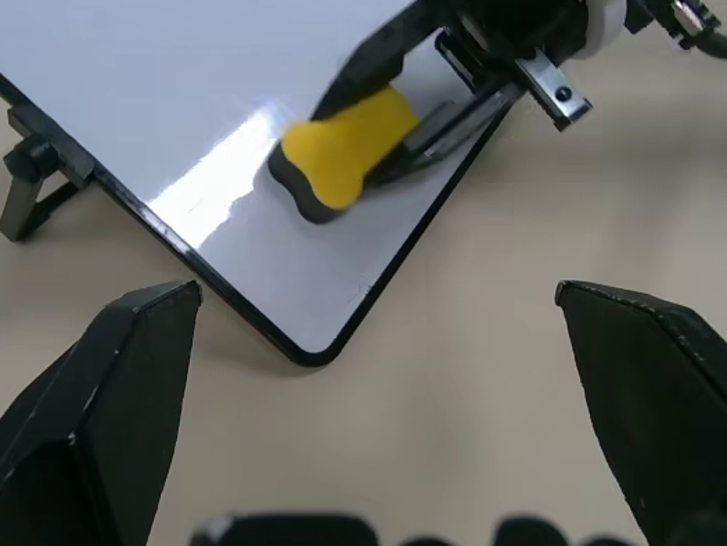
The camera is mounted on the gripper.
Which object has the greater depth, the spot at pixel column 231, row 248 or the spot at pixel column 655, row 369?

the spot at pixel column 231, row 248

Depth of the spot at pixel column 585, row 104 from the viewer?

19.6 centimeters

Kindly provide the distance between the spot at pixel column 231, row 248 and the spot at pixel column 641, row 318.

13.9 centimeters

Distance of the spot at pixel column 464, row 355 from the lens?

20.7 centimeters

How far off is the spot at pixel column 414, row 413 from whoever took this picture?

19.2 centimeters

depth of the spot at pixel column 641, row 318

8.0 centimeters

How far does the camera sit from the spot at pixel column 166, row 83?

19.3 centimeters

